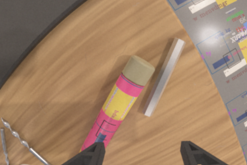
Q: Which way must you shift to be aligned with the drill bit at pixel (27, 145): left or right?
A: Left
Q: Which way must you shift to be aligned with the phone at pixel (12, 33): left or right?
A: Left
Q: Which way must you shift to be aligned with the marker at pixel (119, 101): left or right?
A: Left
